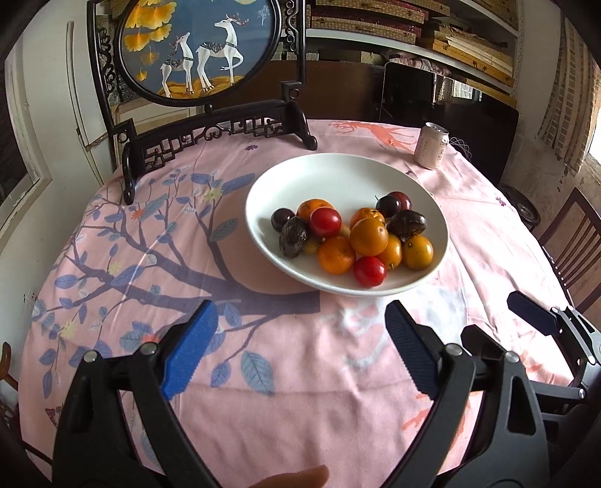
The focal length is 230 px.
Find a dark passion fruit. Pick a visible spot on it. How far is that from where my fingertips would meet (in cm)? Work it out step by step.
Where the fingertips would meet: pixel (300, 298), depth ≈ 13.1 cm
Dark passion fruit: pixel (295, 231), depth ≈ 22.5 cm
Ahead = object depth − fingertip depth = 22.5 − 13.1 = 9.4 cm
Right of the fingertips ≈ -0.5 cm
Down from the fingertips ≈ -4.2 cm
Distance = √(ahead² + right² + down²) = √(9.4² + (-0.5)² + (-4.2)²) = 10.3 cm
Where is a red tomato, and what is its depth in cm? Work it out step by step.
Position in the image: (370, 270)
Edge pixels: (362, 257), (377, 285)
Size in the image = √((377 − 362)² + (285 − 257)²) = 32 px
True size ≈ 3.0 cm
Distance from the camera = focal length × true size / size in the image = 230 × 3.0 / 32 = 21.6 cm
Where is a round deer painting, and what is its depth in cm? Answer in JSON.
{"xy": [218, 54], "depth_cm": 29.7}
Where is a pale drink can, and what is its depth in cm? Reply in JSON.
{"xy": [432, 141], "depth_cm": 37.8}
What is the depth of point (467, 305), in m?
0.212
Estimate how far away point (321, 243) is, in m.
0.229
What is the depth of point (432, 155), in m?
0.397
